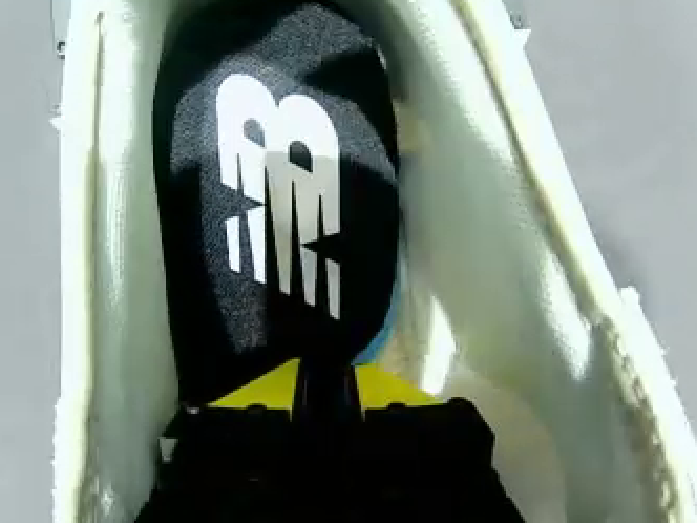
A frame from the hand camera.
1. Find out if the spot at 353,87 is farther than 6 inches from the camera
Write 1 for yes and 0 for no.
0
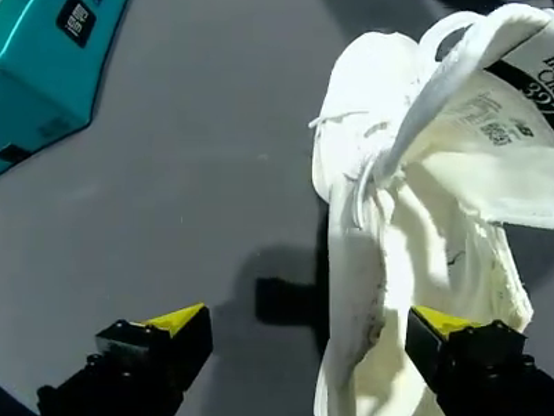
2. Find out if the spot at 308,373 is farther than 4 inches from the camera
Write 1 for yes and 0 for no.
1
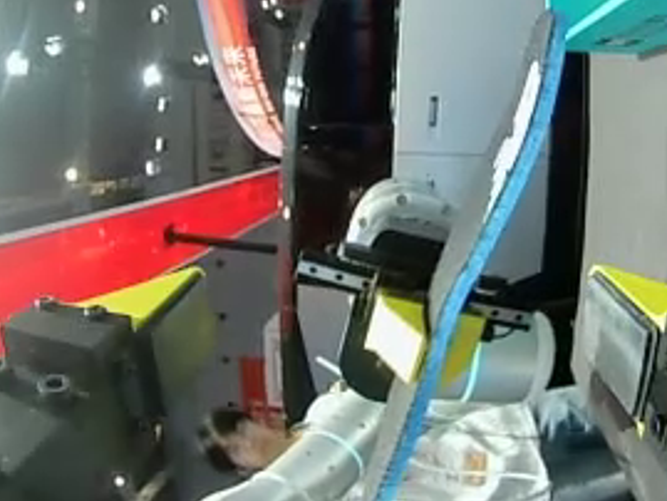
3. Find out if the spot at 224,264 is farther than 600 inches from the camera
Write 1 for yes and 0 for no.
0
